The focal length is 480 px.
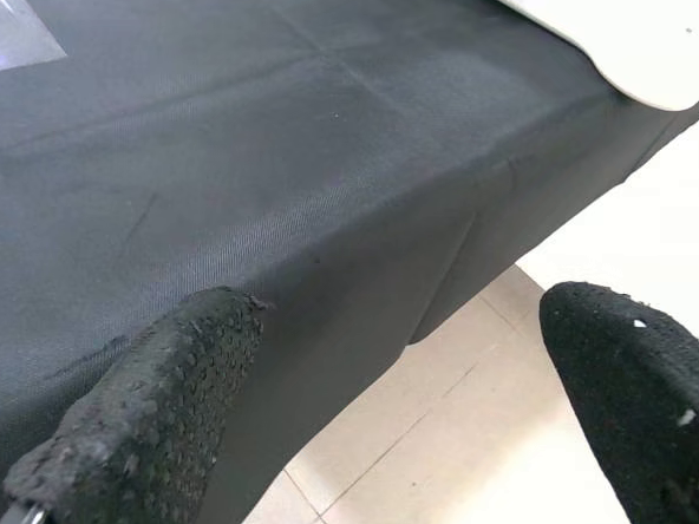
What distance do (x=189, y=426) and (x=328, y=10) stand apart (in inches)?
9.75

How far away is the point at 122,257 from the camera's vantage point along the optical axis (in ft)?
0.472

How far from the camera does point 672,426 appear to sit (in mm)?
62

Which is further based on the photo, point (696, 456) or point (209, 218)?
point (209, 218)

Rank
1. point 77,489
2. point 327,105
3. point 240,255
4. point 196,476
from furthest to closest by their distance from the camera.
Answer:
point 327,105
point 240,255
point 196,476
point 77,489

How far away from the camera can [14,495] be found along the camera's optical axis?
2.03 inches

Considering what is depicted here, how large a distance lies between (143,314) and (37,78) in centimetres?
11.0

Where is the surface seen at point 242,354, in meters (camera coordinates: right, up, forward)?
(-0.020, -0.018, 0.092)

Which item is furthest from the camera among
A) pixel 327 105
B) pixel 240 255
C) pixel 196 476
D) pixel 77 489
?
pixel 327 105

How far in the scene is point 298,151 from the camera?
18.9 cm

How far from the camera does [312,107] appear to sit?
207 mm

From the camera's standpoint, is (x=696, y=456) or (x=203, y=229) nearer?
(x=696, y=456)

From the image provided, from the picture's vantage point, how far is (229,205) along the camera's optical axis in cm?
16.5

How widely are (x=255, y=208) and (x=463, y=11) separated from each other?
8.05 inches

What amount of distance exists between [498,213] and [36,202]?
0.621ft

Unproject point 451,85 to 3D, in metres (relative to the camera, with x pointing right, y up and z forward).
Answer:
(0.052, 0.089, 0.240)

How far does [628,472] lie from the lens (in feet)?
0.231

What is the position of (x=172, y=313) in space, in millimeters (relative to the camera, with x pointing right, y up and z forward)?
(-30, -9, 82)

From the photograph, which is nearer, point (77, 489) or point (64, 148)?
point (77, 489)

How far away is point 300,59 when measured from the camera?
226 mm

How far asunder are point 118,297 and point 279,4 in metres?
0.187

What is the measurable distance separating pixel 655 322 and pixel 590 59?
0.823 ft

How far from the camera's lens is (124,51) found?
0.200 meters
